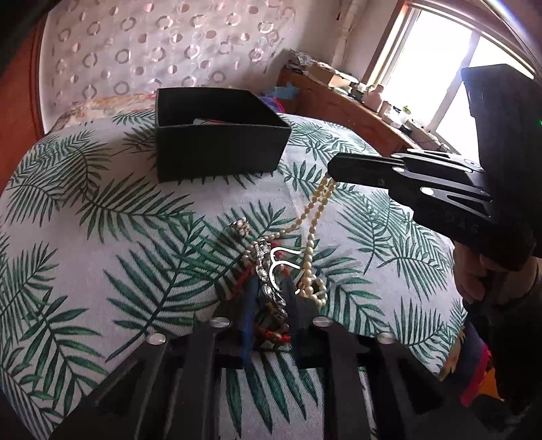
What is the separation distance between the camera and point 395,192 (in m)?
0.10

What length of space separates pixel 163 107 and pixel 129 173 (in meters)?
0.10

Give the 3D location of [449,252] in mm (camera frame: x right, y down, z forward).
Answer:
(312, 39, 264)

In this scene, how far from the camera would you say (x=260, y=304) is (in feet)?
0.42

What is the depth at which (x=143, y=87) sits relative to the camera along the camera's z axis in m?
1.29

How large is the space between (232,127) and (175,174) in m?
0.07

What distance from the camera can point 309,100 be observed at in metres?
1.59

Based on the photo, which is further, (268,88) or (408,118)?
(268,88)

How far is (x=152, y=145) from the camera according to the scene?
203 millimetres

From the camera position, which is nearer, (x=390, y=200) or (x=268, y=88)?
(x=390, y=200)

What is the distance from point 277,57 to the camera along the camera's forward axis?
1606 millimetres

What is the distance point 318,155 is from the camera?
0.29 m

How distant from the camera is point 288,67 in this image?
170.3 cm

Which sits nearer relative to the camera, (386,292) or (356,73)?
(386,292)

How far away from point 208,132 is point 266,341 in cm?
16.2

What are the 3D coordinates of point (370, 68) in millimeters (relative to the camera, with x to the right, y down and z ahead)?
(929, -1511, 1338)

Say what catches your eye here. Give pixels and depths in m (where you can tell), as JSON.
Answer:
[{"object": "pearl necklace", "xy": [313, 216]}, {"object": "wooden desk", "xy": [356, 112], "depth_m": 1.254}, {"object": "palm-leaf cloth", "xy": [101, 237], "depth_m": 0.121}]

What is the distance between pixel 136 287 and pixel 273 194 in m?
0.15
